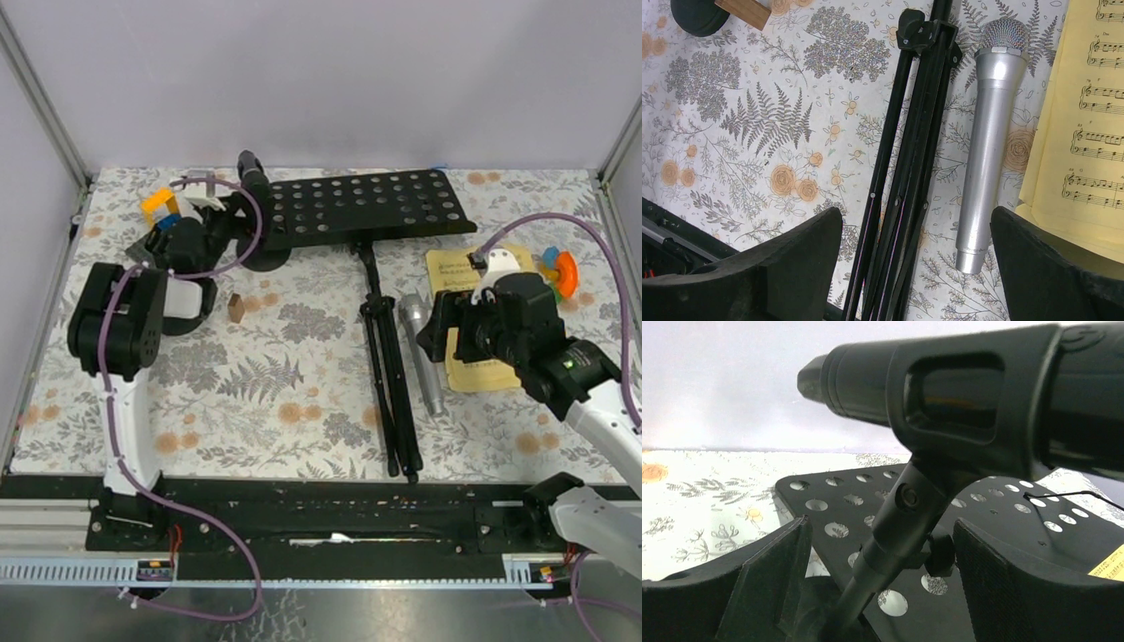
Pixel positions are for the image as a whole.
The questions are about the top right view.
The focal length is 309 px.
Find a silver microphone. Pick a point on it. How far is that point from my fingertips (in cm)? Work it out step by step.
Where the fingertips would meet: pixel (915, 212), depth ~ 14.9 cm
Silver microphone: pixel (986, 142), depth ~ 27.7 cm
Ahead = object depth - fingertip depth = 27.7 - 14.9 = 12.8 cm
Right of the fingertips ~ 6.3 cm
Down from the fingertips ~ -4.7 cm
Total distance = sqrt(ahead**2 + right**2 + down**2) = sqrt(12.8**2 + 6.3**2 + (-4.7)**2) = 15.0 cm
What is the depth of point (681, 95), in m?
0.46
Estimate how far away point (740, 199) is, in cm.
41.4
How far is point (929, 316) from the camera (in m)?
0.32
